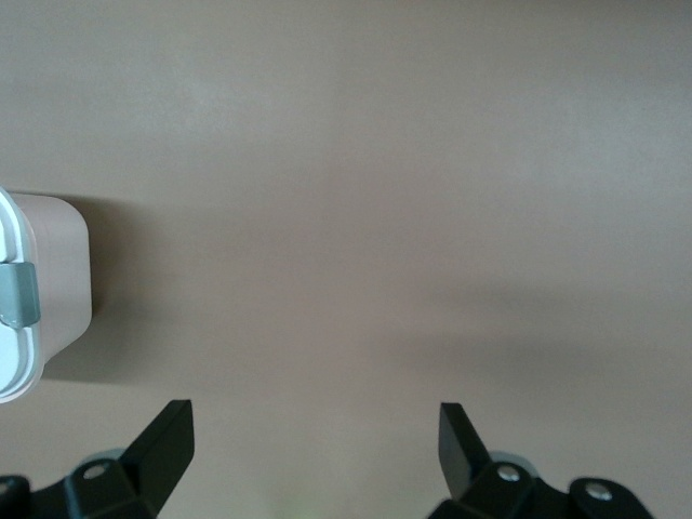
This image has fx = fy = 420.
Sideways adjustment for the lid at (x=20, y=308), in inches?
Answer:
Left 12.2in.
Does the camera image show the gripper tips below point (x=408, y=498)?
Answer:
No.
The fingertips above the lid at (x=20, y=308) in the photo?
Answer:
No.
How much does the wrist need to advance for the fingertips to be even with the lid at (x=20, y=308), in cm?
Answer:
24.6cm.
